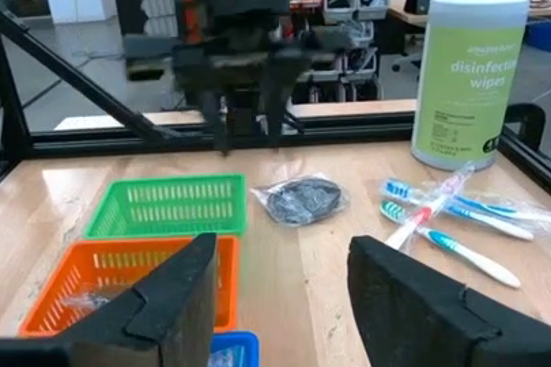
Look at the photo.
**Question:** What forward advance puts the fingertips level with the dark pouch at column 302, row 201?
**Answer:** Around 14.9 inches

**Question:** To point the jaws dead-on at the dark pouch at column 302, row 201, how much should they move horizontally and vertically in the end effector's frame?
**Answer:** Right: 2.6 inches, then down: 6.0 inches

